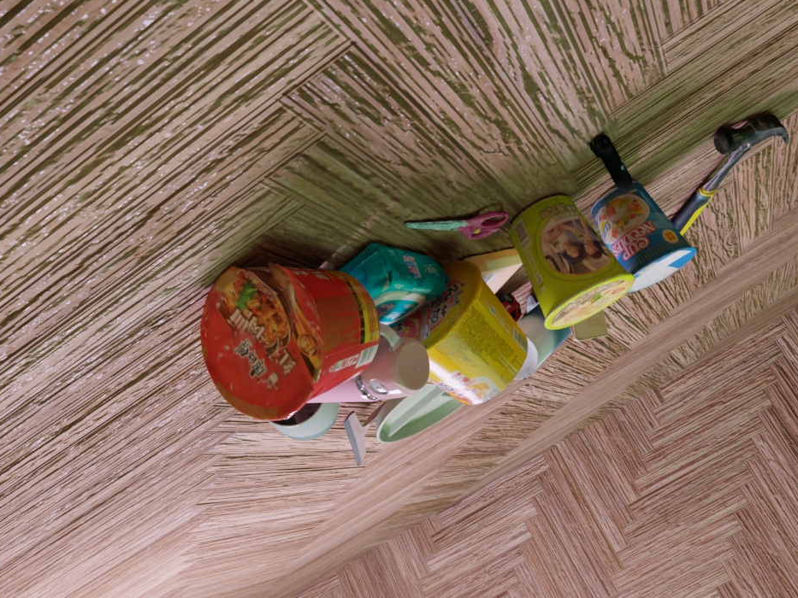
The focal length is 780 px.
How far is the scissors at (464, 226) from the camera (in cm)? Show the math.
Edges: (405, 226), (508, 213)
Physical size across the view ≈ 10.6 cm
Size in the image = sqrt((508 - 405)^2 + (226 - 213)^2) = 104 px
Depth = focal length * physical size / size in the image = 780 * 10.6 / 104 = 79.5 cm
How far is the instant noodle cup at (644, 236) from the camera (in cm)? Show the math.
Edges: (615, 188), (663, 280)
Physical size across the view ≈ 12.5 cm
Size in the image = sqrt((663 - 615)^2 + (280 - 188)^2) = 104 px
Depth = focal length * physical size / size in the image = 780 * 12.5 / 104 = 93.8 cm
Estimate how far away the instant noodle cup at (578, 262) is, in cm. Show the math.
Edges: (526, 208), (597, 313)
Physical size across the view ≈ 14.2 cm
Size in the image = sqrt((597 - 526)^2 + (313 - 208)^2) = 127 px
Depth = focal length * physical size / size in the image = 780 * 14.2 / 127 = 87.2 cm
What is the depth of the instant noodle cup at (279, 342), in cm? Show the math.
Edges: (199, 334), (380, 334)
Physical size across the view ≈ 16.3 cm
Size in the image = 380 - 199 = 181 px
Depth = focal length * physical size / size in the image = 780 * 16.3 / 181 = 70.2 cm
